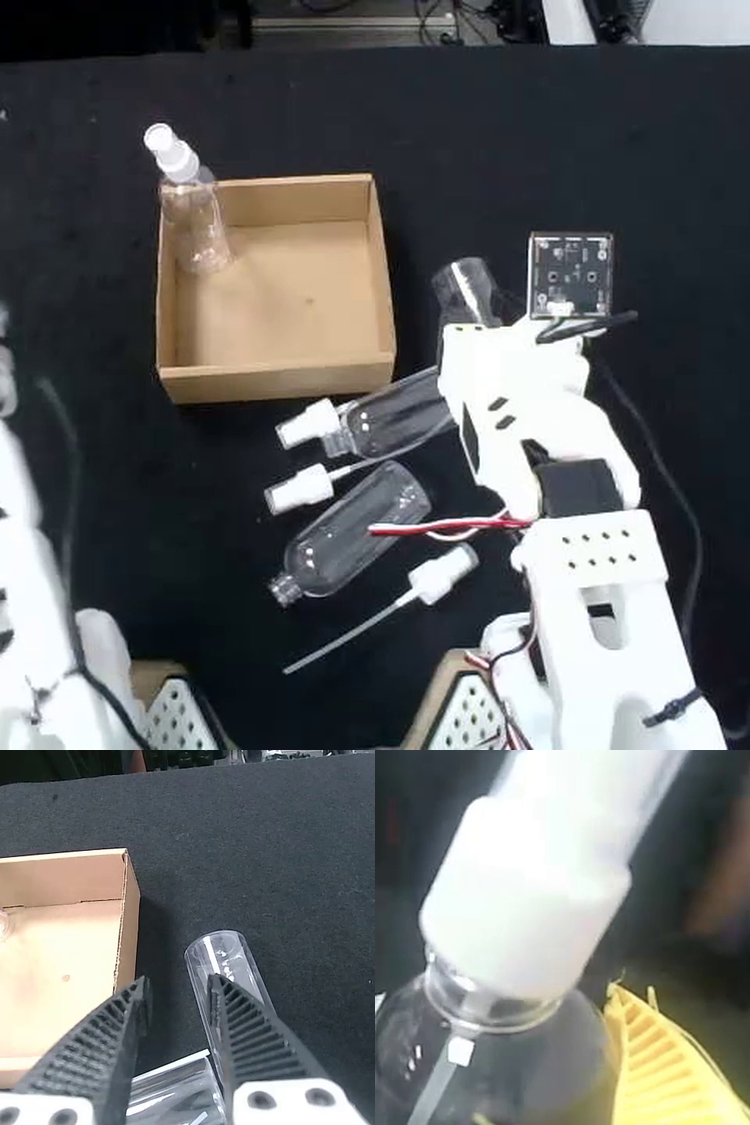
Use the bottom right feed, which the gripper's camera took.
Range to the capped spray bottle at <475, 1121>, in centimeters? Answer: Roughly 10.0 centimeters.
What depth does the camera see pixel <475, 1034> at, in centimeters? Answer: Roughly 10.0 centimeters.
Where along the depth axis is pixel <429, 1047>, counting from the camera, in centimeters? Answer: Roughly 10.1 centimeters.
